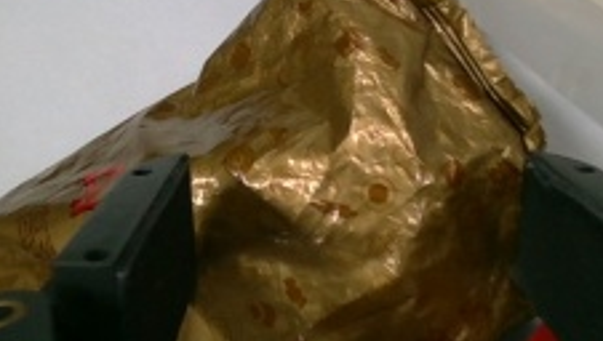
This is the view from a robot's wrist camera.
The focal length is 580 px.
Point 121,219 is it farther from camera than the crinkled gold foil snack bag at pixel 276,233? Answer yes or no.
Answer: No
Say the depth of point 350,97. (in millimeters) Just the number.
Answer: 104
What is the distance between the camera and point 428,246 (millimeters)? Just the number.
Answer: 100
